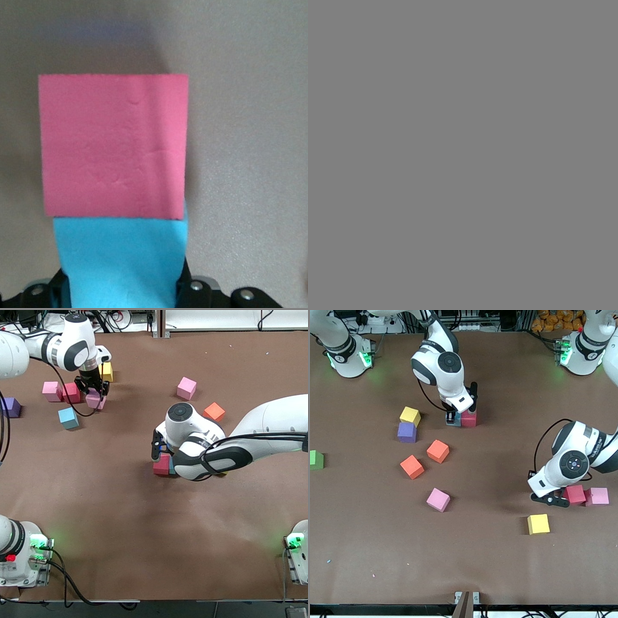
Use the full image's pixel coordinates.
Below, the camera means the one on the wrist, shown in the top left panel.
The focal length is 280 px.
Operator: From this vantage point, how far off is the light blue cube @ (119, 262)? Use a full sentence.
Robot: The distance from the camera to the light blue cube @ (119, 262) is 11.4 cm.
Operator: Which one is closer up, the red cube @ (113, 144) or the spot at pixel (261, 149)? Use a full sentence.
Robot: Between the red cube @ (113, 144) and the spot at pixel (261, 149), the one closer to the camera is the red cube @ (113, 144).
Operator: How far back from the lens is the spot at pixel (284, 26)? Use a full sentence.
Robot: Seen from the camera, the spot at pixel (284, 26) lies at a depth of 15.9 cm.
